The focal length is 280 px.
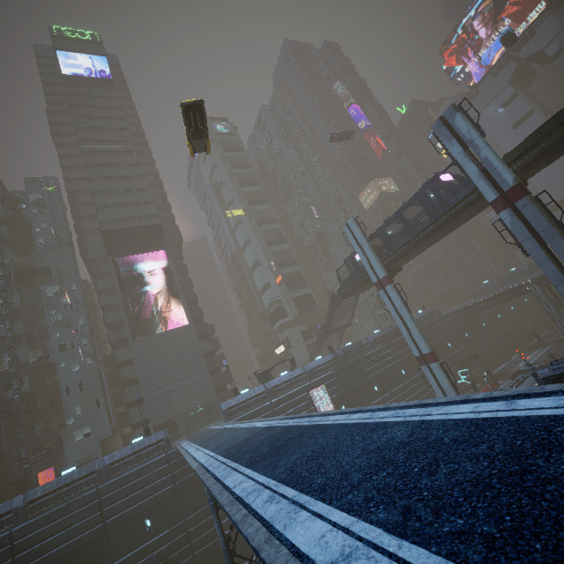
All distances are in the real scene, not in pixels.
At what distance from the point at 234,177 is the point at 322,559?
75431mm

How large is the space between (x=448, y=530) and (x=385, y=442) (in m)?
2.92

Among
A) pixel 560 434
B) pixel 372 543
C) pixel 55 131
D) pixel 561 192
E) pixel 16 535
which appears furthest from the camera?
pixel 561 192

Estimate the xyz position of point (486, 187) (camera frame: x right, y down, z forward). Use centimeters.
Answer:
(1532, -711, 2117)

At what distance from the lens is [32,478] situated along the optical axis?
3200 centimetres

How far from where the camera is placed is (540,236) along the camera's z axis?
19.2 metres

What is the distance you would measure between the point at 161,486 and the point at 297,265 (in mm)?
47998

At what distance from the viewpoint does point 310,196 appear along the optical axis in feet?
246

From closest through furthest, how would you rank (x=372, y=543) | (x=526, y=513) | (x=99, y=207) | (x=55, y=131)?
1. (x=526, y=513)
2. (x=372, y=543)
3. (x=99, y=207)
4. (x=55, y=131)

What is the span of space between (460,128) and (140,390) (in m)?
49.0

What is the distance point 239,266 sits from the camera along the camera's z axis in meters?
74.8

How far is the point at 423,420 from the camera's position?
5750mm

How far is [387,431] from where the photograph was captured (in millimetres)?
6082

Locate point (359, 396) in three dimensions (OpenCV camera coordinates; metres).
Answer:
(10.56, 15.63, 38.62)

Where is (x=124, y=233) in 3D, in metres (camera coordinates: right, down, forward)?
(-25.69, -7.99, 46.06)

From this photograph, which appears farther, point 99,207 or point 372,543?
point 99,207

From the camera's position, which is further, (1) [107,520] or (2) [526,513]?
(1) [107,520]

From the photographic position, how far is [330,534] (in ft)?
11.4

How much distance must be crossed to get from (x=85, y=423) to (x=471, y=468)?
1831 inches

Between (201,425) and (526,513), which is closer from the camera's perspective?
(526,513)

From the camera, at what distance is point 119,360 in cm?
4262

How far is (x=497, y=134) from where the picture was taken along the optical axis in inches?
2899

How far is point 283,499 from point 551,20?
101 metres
